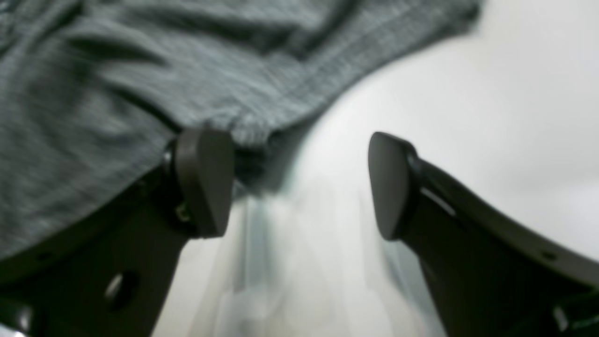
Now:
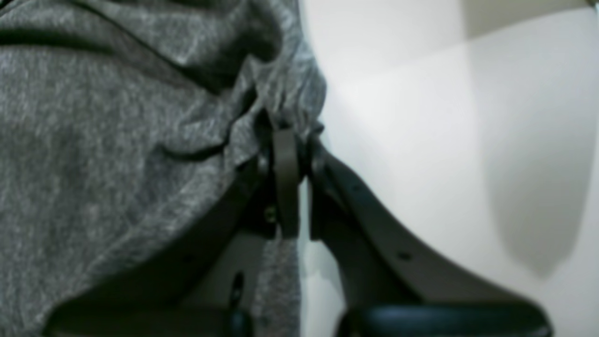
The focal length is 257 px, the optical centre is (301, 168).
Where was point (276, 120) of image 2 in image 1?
moved
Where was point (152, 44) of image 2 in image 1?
out of view
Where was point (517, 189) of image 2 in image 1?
out of view
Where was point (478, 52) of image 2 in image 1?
out of view
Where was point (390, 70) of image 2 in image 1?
out of view
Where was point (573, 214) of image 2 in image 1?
out of view
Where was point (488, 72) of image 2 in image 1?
out of view
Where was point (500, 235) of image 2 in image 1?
out of view
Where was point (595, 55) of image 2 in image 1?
out of view
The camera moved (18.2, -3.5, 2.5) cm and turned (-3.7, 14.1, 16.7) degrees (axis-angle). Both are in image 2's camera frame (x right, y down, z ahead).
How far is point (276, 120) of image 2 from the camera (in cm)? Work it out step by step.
In image 1: it moved, so can't triangulate
Depth by eye ≈ 11.4 cm
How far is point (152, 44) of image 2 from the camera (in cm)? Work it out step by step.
In image 1: out of view, so can't triangulate
Depth by eye ≈ 12.5 cm
